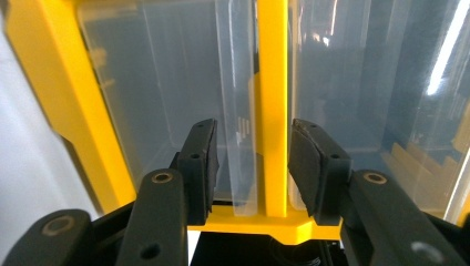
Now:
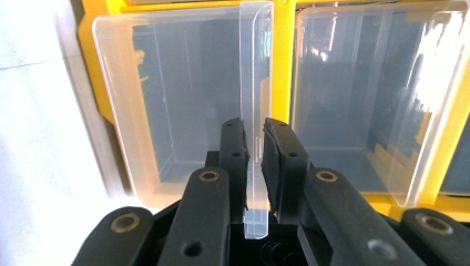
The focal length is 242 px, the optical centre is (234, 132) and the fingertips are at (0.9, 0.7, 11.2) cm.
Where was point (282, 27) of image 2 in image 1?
[270, 7]
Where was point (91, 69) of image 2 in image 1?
[32, 74]
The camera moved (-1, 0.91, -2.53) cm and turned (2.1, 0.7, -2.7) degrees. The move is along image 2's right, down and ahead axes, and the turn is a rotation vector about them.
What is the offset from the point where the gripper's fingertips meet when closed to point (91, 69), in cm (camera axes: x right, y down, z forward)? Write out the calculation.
Match in image 1: (32, 74)
Lens distortion: small
Corrected for the turn = (32, 74) rotated by (-2.1, -0.7, 2.7) degrees = (32, 73)
Shift in x = 32 - 91 = -59 px
Pixels from centre = 32 - 234 = -202 px
Depth = (focal length * move right - pixels from centre * move ahead) / shift = (242 * (-1) - (-202) * (-2.53)) / (-59) = (-242 - 511.06) / (-59) = -753.06 / (-59) = 12.8 cm
Right of the camera = (x - centre x) * depth / focal length = (91 - 234) * 12.8 / 242 = -7.6 cm
Down from the camera = (y - centre y) * depth / focal length = (69 - 132) * 12.8 / 242 = -3.3 cm
From the fingertips = (right, down, depth) - fingertips = (-7.6, -3.3, 12.8) - (0.9, 0.7, 11.2) = (-8.5, -4.0, 1.6) cm
Between the fingers? no
